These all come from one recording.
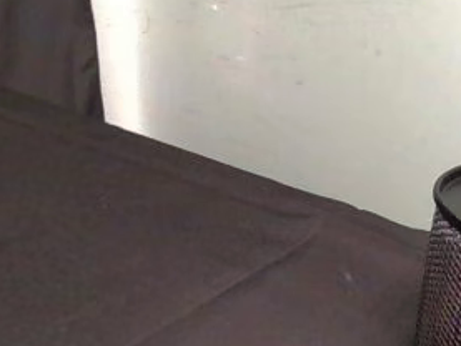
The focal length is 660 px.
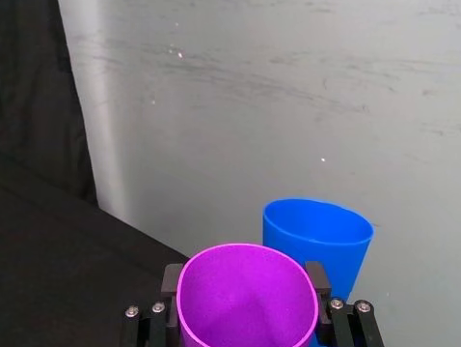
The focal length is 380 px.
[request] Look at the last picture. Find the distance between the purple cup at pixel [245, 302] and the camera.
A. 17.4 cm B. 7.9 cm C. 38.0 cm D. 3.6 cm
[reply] A
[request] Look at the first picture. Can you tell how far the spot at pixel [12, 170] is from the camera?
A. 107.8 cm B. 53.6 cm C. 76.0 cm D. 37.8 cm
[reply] B
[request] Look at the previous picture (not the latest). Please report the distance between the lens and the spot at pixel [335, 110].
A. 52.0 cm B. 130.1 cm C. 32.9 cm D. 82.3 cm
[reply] D
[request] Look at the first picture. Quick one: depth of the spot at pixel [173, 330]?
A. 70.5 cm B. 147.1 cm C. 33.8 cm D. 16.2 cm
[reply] C
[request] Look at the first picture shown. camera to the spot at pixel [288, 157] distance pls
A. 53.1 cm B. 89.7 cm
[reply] B
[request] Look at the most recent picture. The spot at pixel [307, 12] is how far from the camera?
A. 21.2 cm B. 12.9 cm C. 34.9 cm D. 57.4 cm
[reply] D
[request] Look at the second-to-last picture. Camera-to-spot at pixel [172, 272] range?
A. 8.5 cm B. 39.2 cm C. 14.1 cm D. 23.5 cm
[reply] B
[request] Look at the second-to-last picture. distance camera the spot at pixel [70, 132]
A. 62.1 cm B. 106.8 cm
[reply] A
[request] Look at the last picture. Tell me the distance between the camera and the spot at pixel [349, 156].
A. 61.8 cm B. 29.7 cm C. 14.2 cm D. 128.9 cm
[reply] A
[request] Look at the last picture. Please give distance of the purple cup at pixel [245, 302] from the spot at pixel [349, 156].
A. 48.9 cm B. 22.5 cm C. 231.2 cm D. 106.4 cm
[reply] A
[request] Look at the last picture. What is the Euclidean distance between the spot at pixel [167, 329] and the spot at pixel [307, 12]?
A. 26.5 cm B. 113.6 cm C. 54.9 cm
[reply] C
